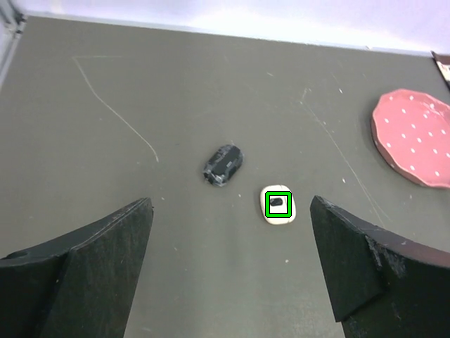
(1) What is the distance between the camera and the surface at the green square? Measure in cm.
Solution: roughly 36.4 centimeters
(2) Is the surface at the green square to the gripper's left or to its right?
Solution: right
